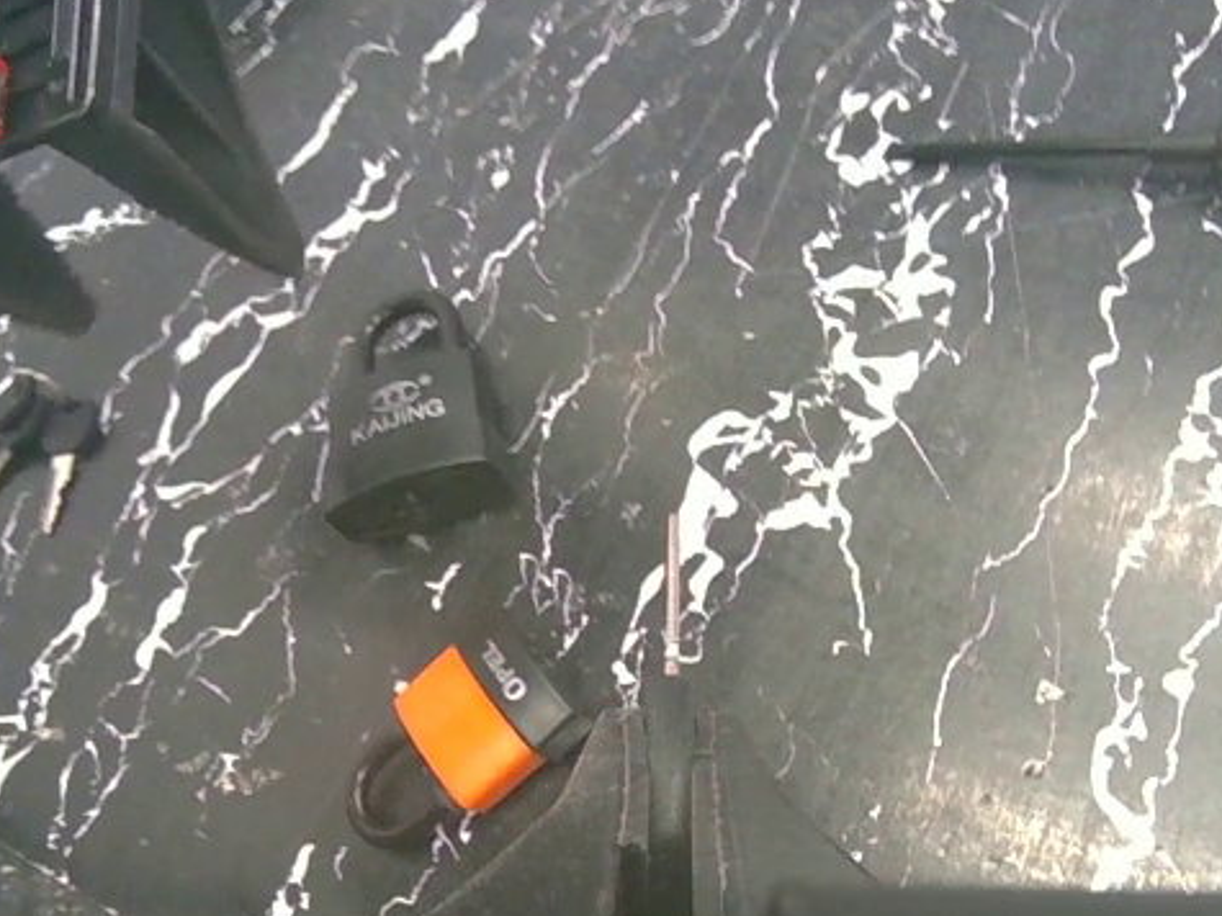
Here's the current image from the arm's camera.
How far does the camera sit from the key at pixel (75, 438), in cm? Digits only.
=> 41.1
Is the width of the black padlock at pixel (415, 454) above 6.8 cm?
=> no
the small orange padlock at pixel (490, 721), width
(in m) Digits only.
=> 0.043
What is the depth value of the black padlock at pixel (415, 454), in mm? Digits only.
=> 336
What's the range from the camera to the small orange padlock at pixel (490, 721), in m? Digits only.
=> 0.303
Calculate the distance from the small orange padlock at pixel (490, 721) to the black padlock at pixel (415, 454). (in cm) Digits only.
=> 8.8
